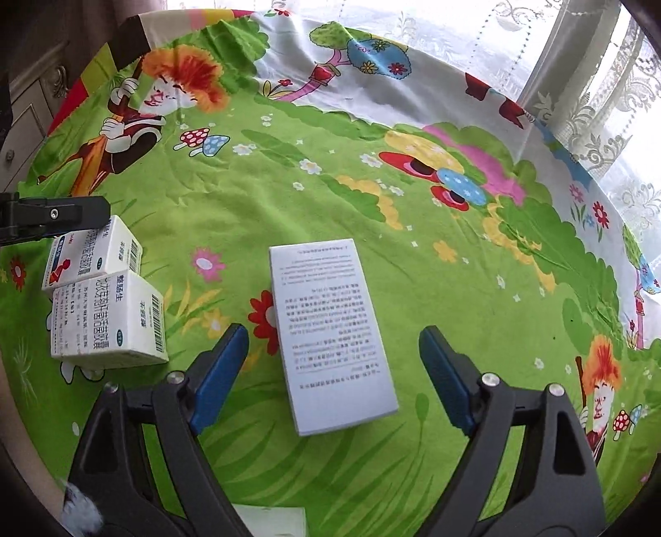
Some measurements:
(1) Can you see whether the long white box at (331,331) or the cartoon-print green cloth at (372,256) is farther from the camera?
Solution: cartoon-print green cloth
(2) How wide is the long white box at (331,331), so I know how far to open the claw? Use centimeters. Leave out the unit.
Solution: 4.1
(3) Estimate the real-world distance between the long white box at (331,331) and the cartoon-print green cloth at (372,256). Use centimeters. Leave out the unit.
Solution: 7.5
